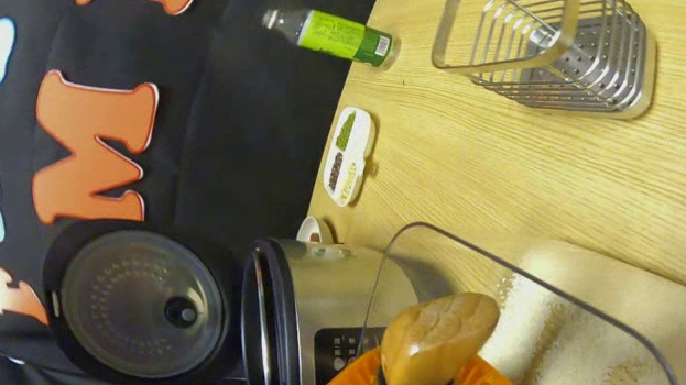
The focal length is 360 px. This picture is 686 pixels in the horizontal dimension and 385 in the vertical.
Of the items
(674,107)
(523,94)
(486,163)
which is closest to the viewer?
(674,107)

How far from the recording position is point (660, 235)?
12.8 cm

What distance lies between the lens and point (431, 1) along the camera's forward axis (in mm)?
431

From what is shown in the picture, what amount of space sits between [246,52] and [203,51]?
93 millimetres

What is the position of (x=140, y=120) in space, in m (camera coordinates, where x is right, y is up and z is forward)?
(-0.438, 0.165, 0.640)

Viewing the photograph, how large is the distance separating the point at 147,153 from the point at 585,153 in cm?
76.5

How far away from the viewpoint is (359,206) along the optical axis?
0.535 m

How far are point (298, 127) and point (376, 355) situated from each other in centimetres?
69.1

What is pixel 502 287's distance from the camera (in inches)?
8.29

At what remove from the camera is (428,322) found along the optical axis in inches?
3.87

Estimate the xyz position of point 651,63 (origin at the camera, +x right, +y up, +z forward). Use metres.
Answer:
(0.172, 0.087, 0.129)

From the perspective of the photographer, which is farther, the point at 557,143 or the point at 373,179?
the point at 373,179

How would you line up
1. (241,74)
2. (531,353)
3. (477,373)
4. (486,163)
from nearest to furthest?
(477,373) → (531,353) → (486,163) → (241,74)

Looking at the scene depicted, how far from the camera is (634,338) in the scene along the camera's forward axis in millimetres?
115

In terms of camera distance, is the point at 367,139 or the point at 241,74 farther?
the point at 241,74

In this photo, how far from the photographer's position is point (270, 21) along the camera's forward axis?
439 mm

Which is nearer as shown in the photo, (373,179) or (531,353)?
(531,353)

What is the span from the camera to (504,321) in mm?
202

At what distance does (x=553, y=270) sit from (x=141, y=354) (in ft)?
1.400

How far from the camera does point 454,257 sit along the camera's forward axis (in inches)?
11.44

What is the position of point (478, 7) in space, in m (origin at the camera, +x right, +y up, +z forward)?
(0.144, 0.243, 0.327)

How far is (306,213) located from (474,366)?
29.21 inches

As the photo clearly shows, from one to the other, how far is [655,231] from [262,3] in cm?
76.4
